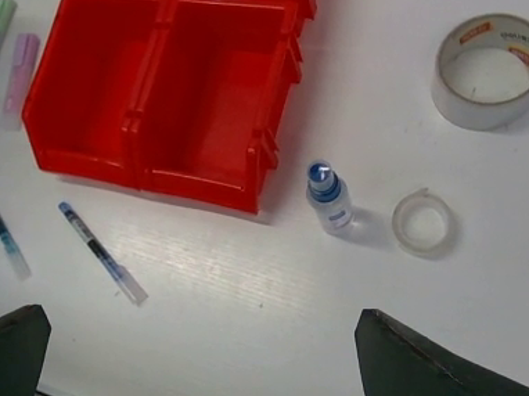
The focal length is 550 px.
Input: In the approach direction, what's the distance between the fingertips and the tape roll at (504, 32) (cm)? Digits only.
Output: 34.8
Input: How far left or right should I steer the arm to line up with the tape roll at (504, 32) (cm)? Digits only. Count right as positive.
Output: 24.1
